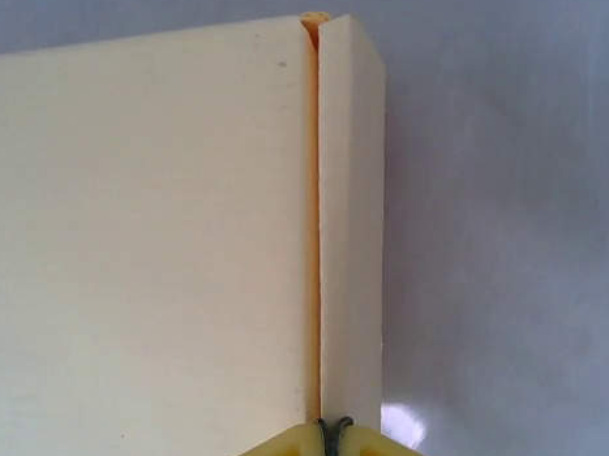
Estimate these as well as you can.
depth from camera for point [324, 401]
8.9 cm
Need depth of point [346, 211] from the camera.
8.7 cm
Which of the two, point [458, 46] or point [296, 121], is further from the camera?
point [458, 46]
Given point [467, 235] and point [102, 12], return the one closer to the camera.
point [467, 235]
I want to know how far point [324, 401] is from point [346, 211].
3.4 cm
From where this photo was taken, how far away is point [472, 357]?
13.7 cm
